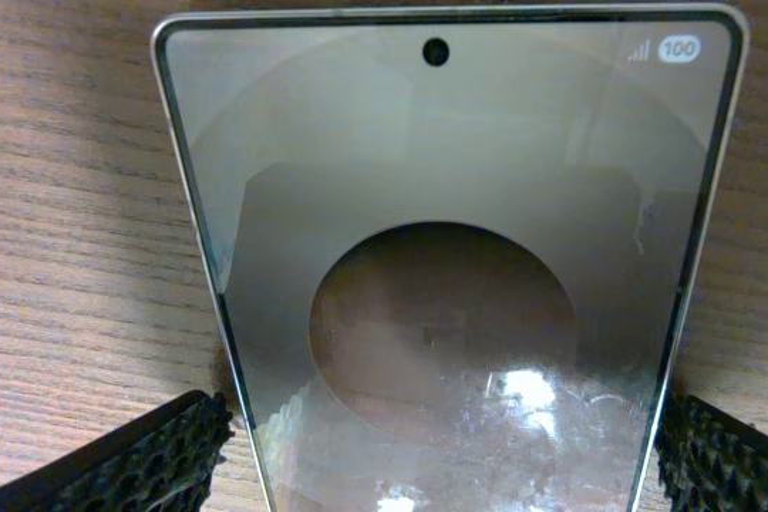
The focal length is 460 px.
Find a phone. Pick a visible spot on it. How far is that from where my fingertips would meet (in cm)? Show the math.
Where the fingertips would meet: pixel (439, 420), depth: about 9.5 cm
Phone: pixel (450, 158), depth: about 6.5 cm
Ahead = object depth - fingertip depth = 6.5 - 9.5 = -3.0 cm
Right of the fingertips: about 0.2 cm
Down from the fingertips: about -4.7 cm
Straight-line distance = sqrt(ahead^2 + right^2 + down^2) = sqrt((-3.0)^2 + 0.2^2 + (-4.7)^2) = 5.6 cm
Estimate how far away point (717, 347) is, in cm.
8.7
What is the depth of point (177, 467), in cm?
8.3
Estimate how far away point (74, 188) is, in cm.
8.1
